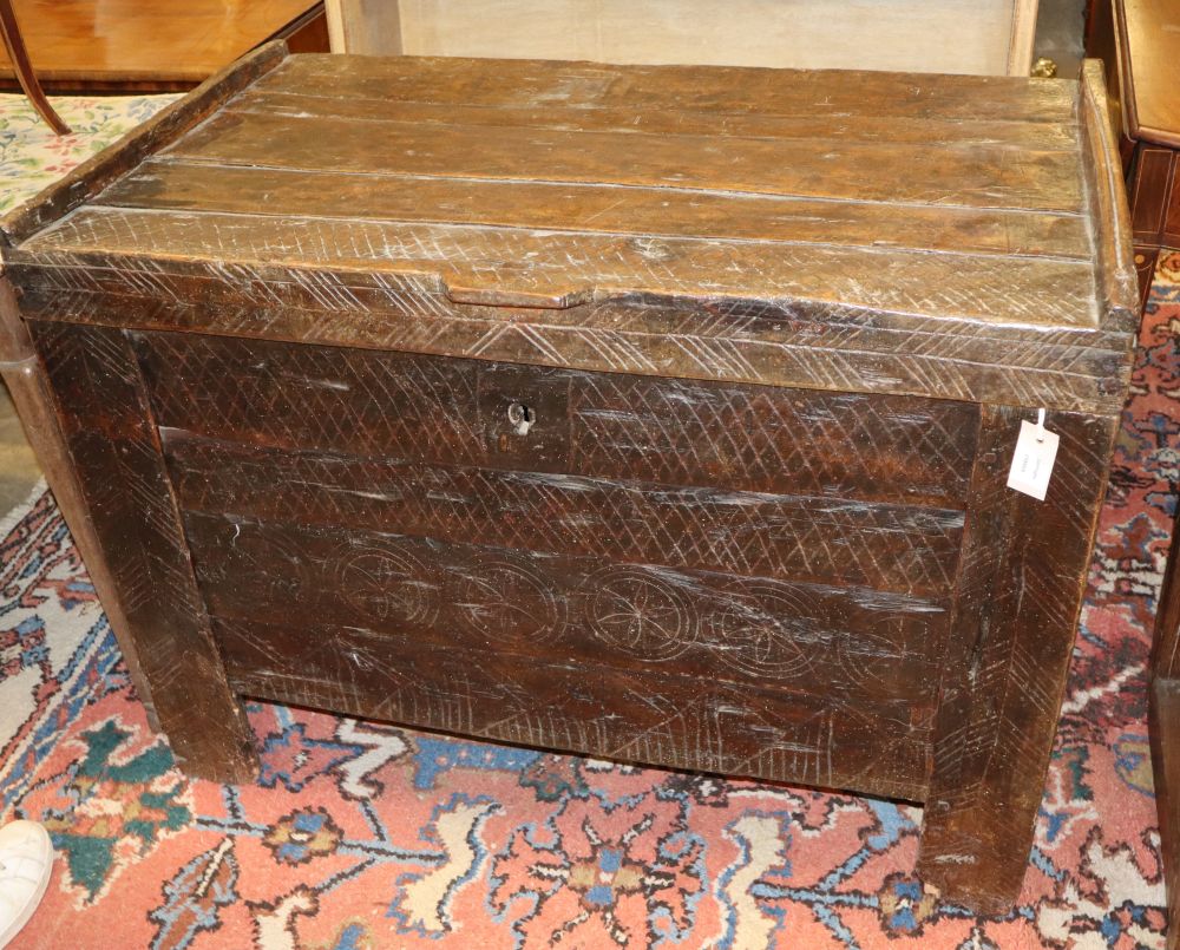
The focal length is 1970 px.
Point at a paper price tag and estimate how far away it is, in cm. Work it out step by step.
Position in the image: (1034, 458)
Endpoints: (1027, 493), (1042, 410)
Size in the image = √((1042 - 1027)² + (493 - 410)²) = 84 px
True size ≈ 8.0 cm
Distance from the camera = focal length × true size / size in the image = 1970 × 8.0 / 84 = 187.6 cm
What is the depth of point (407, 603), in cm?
216.3
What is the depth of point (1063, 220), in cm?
200.6
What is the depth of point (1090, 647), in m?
2.568
